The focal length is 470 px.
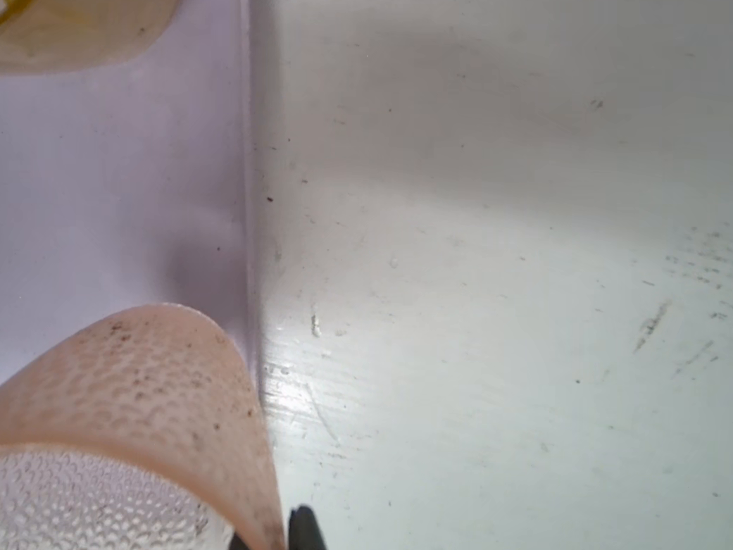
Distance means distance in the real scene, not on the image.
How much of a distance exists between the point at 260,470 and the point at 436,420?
126 millimetres

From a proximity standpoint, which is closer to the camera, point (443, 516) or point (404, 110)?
point (404, 110)

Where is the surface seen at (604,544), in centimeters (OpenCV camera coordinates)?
(9.6, 10.5, 22.6)

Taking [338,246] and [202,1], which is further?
[338,246]

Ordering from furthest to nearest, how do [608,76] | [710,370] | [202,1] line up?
1. [710,370]
2. [608,76]
3. [202,1]

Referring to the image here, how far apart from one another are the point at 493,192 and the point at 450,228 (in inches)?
0.73

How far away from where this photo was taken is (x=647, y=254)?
192 millimetres

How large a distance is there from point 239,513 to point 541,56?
15.9 cm

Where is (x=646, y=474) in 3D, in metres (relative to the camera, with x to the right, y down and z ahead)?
(0.109, 0.074, 0.218)

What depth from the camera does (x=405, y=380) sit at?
194 millimetres

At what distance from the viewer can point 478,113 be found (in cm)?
17.0

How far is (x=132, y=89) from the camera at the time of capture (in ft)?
0.486

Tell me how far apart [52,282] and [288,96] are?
11.0 centimetres

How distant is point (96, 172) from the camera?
0.154 metres

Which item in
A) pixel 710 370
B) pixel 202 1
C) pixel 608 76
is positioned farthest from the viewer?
pixel 710 370

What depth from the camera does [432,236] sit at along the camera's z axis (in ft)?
0.590

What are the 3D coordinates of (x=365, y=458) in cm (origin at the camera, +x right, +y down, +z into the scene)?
(-0.3, 7.1, 20.3)

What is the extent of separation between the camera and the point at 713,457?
0.219 m

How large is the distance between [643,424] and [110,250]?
0.215 m

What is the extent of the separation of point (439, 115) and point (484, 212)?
36 mm

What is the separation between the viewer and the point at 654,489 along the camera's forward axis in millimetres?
221

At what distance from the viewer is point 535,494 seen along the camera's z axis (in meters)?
0.215

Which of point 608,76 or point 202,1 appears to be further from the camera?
point 608,76
